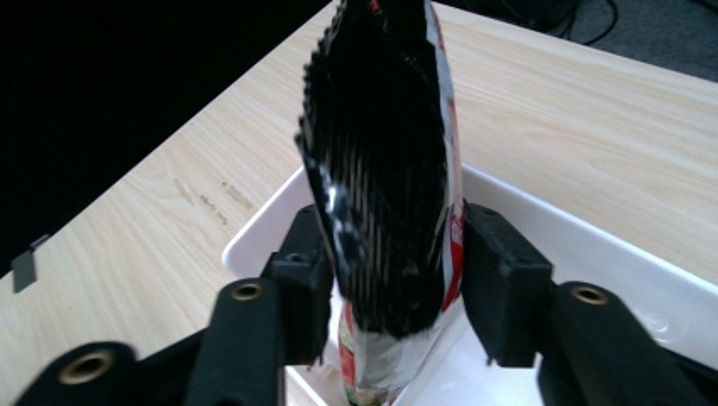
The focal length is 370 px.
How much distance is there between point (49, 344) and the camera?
1.053 feet

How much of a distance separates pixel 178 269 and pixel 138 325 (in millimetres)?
54

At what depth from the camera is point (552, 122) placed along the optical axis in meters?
0.304

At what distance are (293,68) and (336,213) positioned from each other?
1.313 ft

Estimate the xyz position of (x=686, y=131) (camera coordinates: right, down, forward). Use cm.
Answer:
(24.5, -5.4, 27.1)

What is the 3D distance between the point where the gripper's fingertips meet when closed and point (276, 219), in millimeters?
126

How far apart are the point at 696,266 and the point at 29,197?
0.658 meters

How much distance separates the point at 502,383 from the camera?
0.220 m

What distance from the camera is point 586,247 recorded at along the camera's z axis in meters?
0.173

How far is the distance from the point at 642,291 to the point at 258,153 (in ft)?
1.059

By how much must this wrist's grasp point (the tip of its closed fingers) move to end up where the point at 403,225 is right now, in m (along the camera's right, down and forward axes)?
(-0.001, -0.004, -0.046)

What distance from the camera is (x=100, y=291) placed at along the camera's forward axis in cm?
33.6

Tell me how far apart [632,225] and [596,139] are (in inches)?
2.97

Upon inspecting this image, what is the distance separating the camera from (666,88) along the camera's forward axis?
0.961 ft

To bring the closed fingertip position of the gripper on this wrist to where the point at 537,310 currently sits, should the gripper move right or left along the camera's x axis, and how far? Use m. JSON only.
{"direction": "right", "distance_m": 0.026}

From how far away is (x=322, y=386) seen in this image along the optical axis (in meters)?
0.241

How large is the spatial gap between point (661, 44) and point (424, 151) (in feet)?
4.640

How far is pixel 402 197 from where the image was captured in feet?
0.217

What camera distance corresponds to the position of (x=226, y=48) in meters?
0.533

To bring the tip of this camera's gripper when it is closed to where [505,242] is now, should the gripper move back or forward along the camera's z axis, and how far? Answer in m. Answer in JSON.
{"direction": "back", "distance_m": 0.033}

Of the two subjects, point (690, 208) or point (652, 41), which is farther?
point (652, 41)

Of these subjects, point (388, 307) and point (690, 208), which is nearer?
point (388, 307)

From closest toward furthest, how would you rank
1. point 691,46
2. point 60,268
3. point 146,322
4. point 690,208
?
point 690,208, point 146,322, point 60,268, point 691,46

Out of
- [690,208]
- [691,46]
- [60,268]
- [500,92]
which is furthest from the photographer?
[691,46]

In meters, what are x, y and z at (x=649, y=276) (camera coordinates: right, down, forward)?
(0.126, 0.031, 0.158)

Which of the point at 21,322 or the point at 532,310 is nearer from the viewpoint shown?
the point at 532,310

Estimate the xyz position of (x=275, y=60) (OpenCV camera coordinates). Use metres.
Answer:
(-0.100, -0.175, 0.444)
